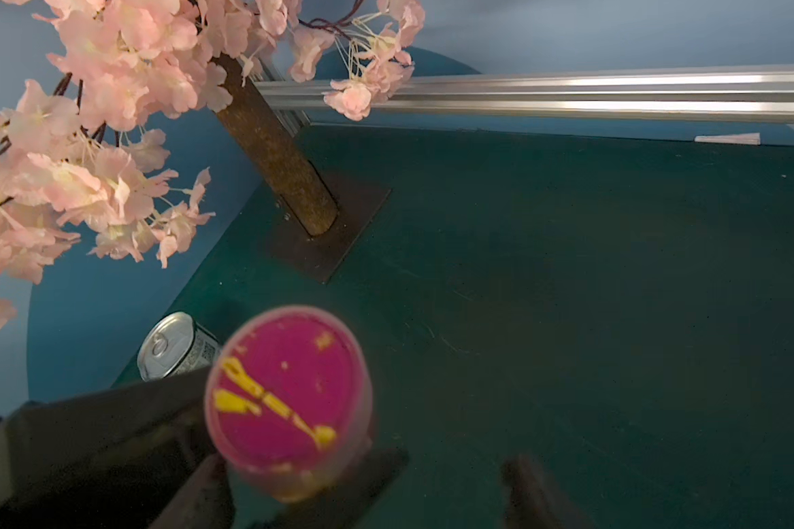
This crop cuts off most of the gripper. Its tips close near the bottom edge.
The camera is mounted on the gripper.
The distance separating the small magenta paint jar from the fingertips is 2.6 centimeters.
